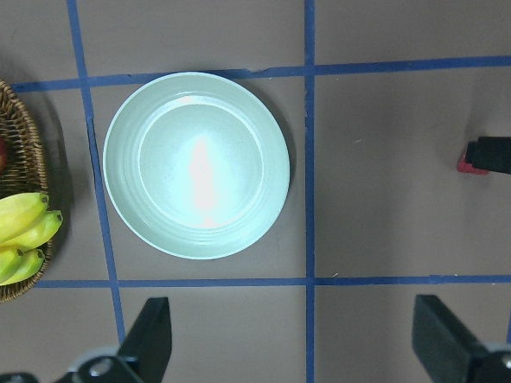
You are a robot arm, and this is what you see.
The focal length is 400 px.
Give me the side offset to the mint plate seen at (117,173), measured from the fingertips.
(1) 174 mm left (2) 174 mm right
(1)
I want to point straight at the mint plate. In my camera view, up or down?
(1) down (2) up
(2)
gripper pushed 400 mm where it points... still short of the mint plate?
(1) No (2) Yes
(1)
